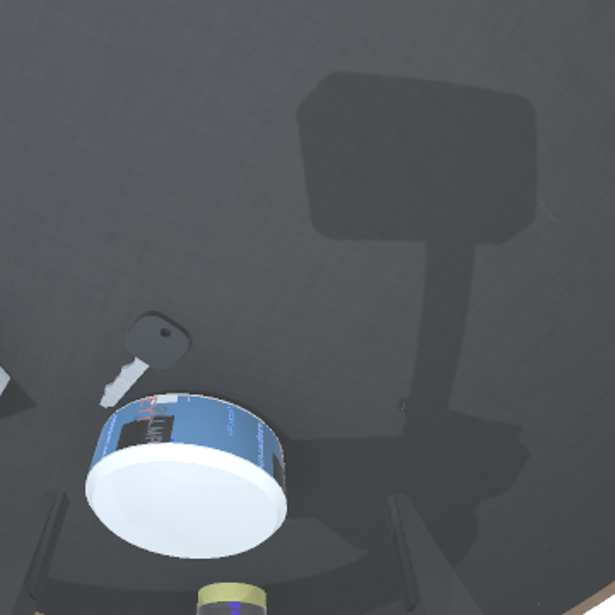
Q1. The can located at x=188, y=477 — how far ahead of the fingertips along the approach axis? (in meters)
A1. Approximately 0.030 meters.

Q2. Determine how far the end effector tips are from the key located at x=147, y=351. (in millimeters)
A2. Distance is 70 millimeters.

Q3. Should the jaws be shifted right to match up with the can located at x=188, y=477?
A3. no

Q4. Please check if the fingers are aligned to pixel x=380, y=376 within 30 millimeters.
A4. no

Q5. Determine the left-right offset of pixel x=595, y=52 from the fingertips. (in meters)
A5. My estimate is 0.125 meters right.

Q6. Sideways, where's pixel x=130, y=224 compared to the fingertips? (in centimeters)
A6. Estimate: 3.1 centimeters left.

